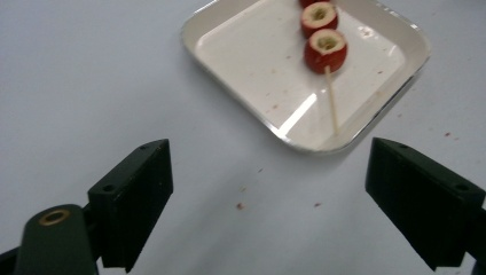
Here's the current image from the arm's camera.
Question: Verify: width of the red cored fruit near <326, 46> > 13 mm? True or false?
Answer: true

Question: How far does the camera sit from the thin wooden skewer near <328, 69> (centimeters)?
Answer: 18.2 cm

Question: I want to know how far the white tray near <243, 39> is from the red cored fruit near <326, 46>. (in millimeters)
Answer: 66 mm

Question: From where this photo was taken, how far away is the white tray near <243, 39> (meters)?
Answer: 0.204 m

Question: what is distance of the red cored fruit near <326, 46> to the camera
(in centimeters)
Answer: 17.9 cm

